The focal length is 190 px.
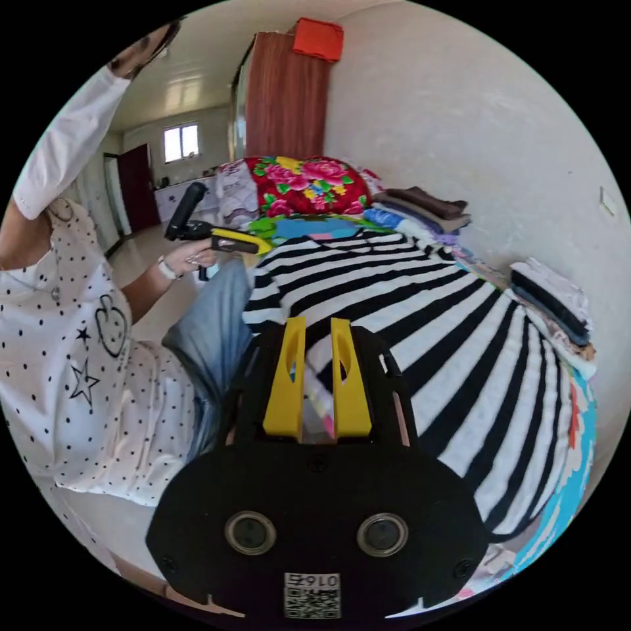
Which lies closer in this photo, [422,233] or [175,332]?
[175,332]

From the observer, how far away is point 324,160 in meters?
1.054

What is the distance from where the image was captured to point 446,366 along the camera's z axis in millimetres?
269

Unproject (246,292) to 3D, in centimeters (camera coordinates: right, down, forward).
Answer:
(-24.8, -10.3, 60.6)

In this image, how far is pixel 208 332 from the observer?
51.1cm

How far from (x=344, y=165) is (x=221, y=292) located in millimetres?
1220

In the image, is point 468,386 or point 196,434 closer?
point 468,386

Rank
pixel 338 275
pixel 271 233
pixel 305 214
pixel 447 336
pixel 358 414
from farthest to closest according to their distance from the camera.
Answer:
pixel 305 214, pixel 271 233, pixel 338 275, pixel 447 336, pixel 358 414

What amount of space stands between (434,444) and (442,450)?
0.016 metres

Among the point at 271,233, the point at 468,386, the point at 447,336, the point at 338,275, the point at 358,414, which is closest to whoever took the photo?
the point at 358,414

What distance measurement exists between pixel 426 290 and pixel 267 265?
44.5 cm

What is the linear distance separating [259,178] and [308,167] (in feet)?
1.303

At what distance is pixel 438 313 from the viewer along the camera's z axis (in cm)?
37.4

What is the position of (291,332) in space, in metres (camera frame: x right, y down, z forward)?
(-0.015, 0.006, 0.102)

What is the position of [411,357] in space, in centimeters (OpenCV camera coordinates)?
(15.4, 5.7, 28.3)

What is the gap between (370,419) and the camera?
6.3cm

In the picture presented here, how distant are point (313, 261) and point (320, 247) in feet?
0.344

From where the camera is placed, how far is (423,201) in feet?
2.353

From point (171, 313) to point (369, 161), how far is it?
2089mm

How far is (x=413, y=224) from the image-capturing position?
78.2 cm

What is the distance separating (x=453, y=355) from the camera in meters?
0.286

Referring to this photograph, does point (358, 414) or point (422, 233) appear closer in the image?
point (358, 414)

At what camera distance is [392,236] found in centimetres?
75.0
